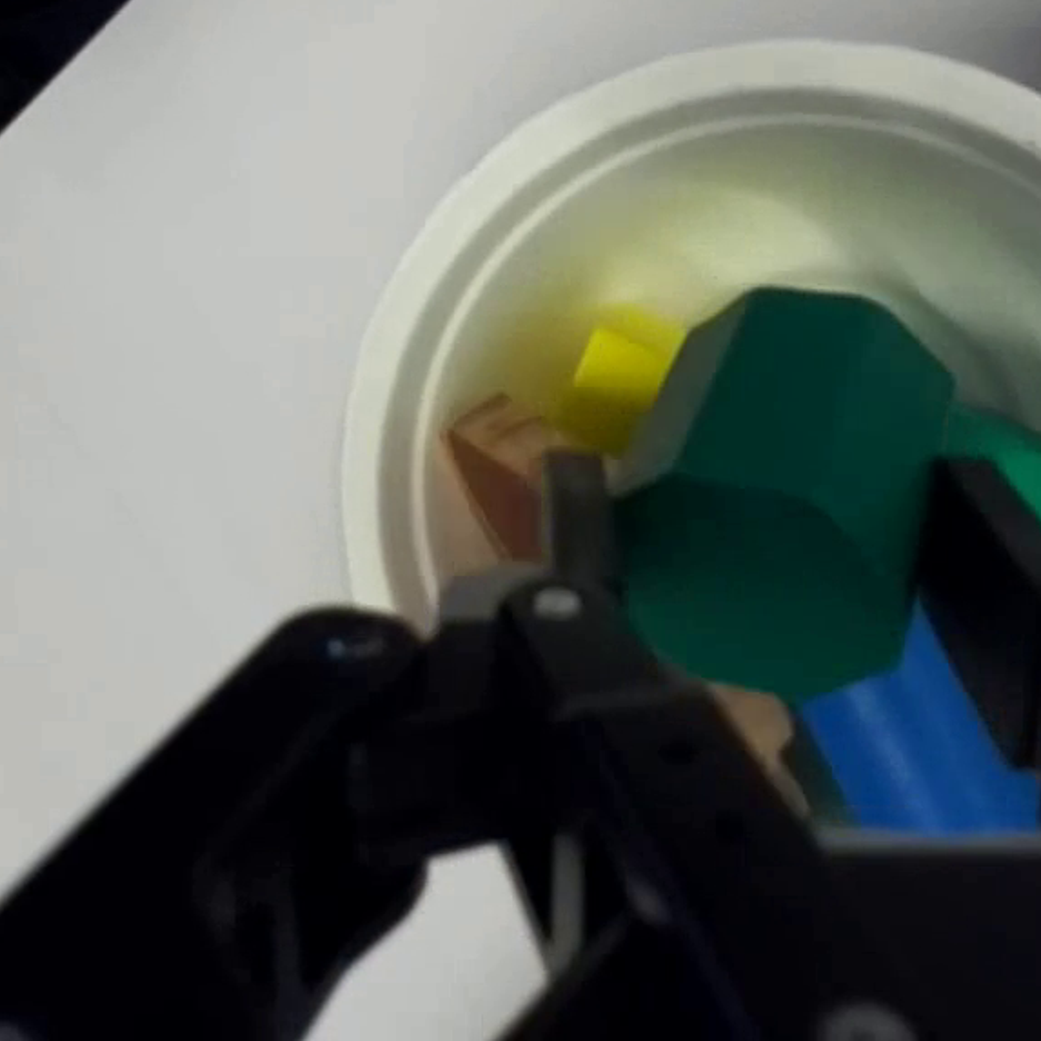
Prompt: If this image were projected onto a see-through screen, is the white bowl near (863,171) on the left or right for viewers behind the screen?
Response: Left.

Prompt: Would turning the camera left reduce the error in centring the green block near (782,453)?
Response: No.

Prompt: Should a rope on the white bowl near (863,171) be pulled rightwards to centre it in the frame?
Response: No.

